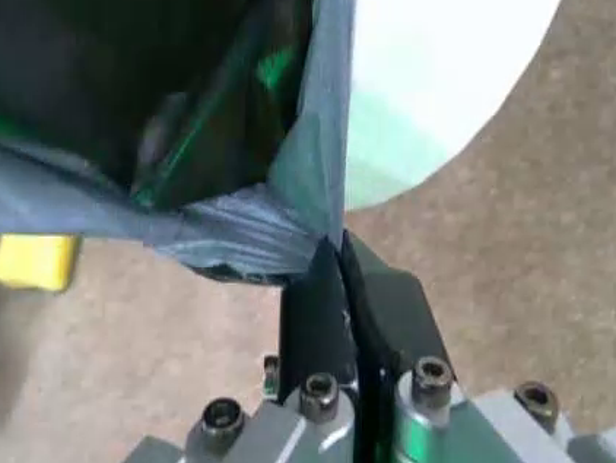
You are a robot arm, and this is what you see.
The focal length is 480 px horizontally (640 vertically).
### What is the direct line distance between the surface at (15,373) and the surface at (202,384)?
27.6 cm

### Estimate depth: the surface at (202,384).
38.6 cm

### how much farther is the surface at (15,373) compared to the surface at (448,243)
19.0 cm

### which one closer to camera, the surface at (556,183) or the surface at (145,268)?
the surface at (556,183)

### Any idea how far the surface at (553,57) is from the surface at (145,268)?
37.5 cm

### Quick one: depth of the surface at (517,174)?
31.8 cm

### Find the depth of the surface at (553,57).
33.2 cm

